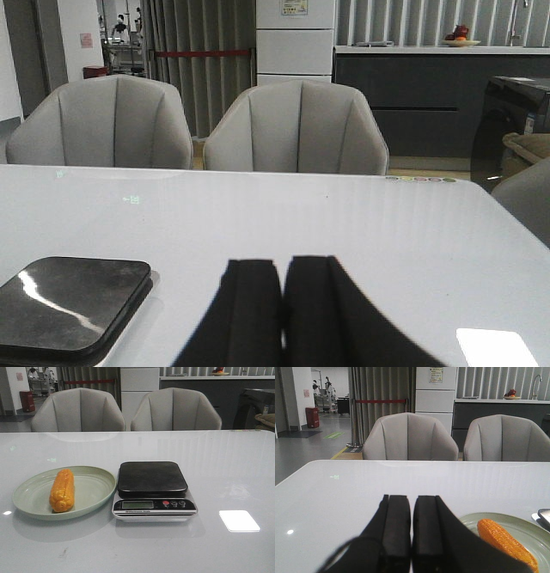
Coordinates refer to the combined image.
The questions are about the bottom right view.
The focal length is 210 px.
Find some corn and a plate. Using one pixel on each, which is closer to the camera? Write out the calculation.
Corn: pixel (505, 541), depth ≈ 34.3 cm
Plate: pixel (524, 526), depth ≈ 42.1 cm
Comparison: 34.3 < 42.1
Closer to the camera: corn
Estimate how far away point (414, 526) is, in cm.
9.1
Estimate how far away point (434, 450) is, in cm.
112.8
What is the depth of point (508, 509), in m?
0.522
